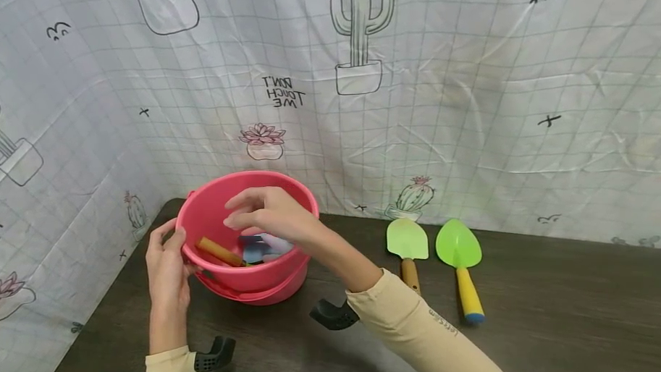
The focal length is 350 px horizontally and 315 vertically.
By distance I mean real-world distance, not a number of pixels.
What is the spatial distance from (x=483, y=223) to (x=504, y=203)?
6.6 cm

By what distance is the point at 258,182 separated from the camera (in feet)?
1.81

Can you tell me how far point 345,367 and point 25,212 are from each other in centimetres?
49.4

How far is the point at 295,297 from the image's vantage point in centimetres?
57.0

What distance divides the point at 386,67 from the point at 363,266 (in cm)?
28.5

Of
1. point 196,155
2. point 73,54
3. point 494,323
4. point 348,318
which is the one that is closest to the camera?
point 348,318

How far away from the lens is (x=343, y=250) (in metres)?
0.36

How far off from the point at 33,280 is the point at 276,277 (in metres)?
0.34

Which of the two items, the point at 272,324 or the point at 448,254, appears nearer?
the point at 272,324

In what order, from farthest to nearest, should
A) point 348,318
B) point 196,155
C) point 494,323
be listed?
point 196,155
point 494,323
point 348,318

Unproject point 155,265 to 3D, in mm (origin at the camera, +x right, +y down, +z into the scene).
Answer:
(-220, 112, 410)

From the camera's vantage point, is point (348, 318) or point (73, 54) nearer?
point (348, 318)

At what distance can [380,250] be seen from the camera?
0.64 m

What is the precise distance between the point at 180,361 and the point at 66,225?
0.29m

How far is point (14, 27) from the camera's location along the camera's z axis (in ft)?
1.25

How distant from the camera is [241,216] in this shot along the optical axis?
387 millimetres

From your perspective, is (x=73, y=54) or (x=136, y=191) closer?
(x=73, y=54)

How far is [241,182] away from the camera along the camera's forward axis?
21.78 inches

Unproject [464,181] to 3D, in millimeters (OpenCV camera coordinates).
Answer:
(209, -7, 602)

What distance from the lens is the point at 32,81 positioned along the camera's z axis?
0.41 metres

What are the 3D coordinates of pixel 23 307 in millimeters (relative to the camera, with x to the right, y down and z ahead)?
(-432, 191, 421)

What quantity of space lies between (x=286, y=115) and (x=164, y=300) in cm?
34.7

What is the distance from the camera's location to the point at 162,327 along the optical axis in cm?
37.2
